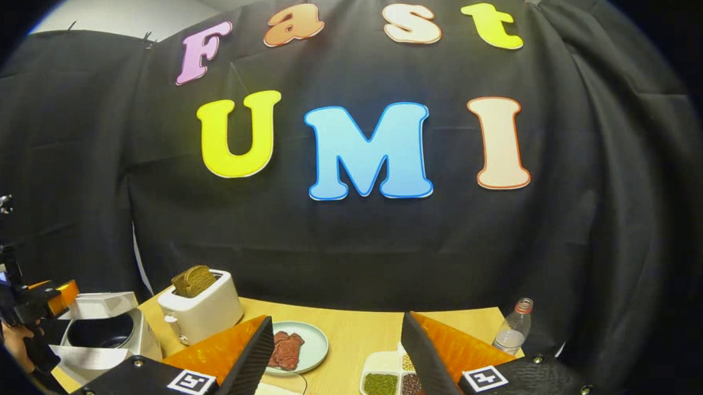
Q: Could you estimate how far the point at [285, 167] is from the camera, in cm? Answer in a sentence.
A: The depth of the point at [285, 167] is 69.5 cm.
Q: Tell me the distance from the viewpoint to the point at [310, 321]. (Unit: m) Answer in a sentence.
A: Seen from the camera, the point at [310, 321] lies at a depth of 0.578 m.
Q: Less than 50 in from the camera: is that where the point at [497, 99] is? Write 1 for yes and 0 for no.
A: 1
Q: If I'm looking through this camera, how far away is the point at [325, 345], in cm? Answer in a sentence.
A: Along the camera's viewing axis, the point at [325, 345] is 46.4 cm out.
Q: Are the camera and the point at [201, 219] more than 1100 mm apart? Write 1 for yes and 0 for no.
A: 0
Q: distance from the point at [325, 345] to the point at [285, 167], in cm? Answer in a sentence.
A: Going straight from the point at [325, 345] to the point at [285, 167] covers 53.6 cm.
